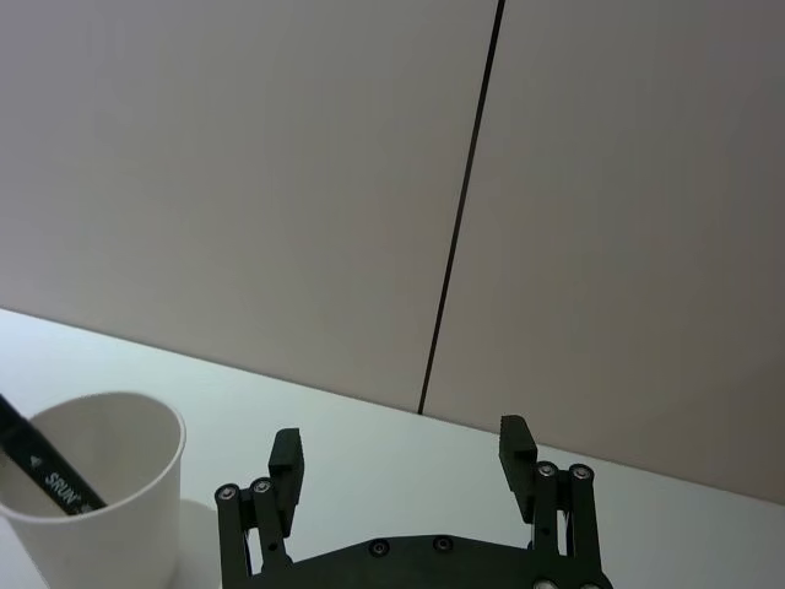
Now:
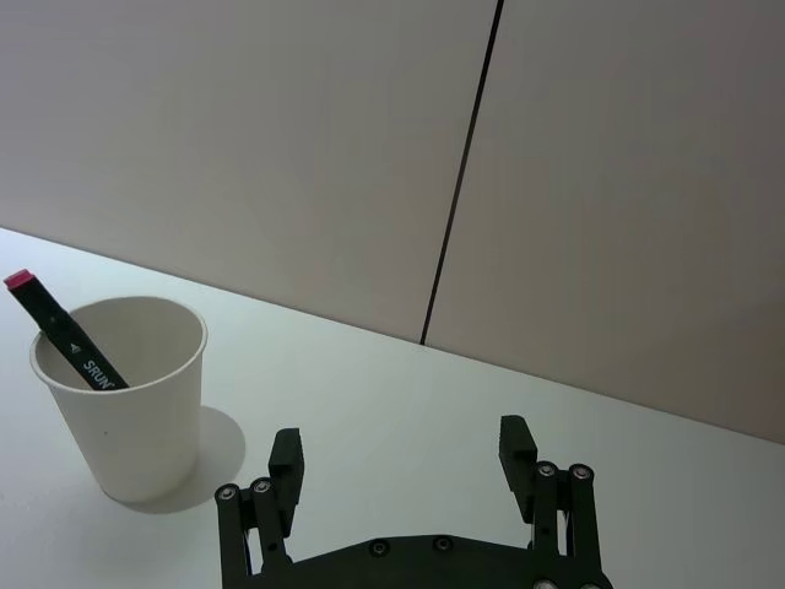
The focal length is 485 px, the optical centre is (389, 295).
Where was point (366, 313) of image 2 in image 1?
[360, 382]
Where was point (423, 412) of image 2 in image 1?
[426, 491]
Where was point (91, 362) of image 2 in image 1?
[54, 475]
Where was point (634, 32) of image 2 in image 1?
[623, 95]
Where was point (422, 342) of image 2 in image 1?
[420, 412]
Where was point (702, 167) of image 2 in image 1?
[702, 225]
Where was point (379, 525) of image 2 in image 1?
out of view
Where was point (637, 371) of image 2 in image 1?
[649, 433]
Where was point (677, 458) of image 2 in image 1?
[702, 528]
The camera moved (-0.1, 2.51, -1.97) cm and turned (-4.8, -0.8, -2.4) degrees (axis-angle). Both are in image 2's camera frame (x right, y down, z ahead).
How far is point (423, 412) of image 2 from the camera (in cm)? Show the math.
Match in image 1: (426, 491)
Lens distortion: small
Without the rotation = (426, 491) rotated by (4.8, 0.8, 2.4) degrees = (424, 447)
Shift in y = 447 - 412 = 35 px
Pixels from centre = 447 - 295 = 152 px
Depth = (focal length * move down - pixels from centre * move ahead) / shift = (485 * 2.51 - 152 * (-1.97)) / 35 = (1217.35 - (-299.44)) / 35 = 1516.79 / 35 = 43.3 cm
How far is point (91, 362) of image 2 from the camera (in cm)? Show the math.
Match in image 1: (54, 475)
Lens distortion: small
Without the rotation = (54, 475) rotated by (4.8, 0.8, 2.4) degrees = (66, 415)
Shift in y = 415 - 362 = 53 px
Pixels from centre = 415 - 295 = 120 px
Depth = (focal length * move down - pixels from centre * move ahead) / shift = (485 * 2.51 - 120 * (-1.97)) / 53 = (1217.35 - (-236.4)) / 53 = 1453.75 / 53 = 27.4 cm
